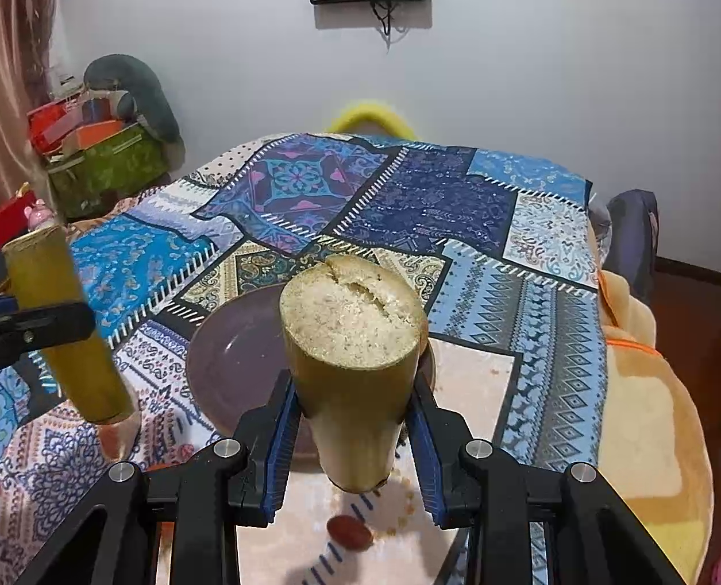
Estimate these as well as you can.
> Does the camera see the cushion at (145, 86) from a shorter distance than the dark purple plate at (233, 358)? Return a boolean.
False
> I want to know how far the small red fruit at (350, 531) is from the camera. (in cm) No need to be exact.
18 centimetres
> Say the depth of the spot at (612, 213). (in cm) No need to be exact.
109 centimetres
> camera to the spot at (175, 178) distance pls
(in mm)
1545 millimetres
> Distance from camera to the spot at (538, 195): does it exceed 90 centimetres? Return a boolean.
False
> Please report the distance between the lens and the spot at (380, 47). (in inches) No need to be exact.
41 inches
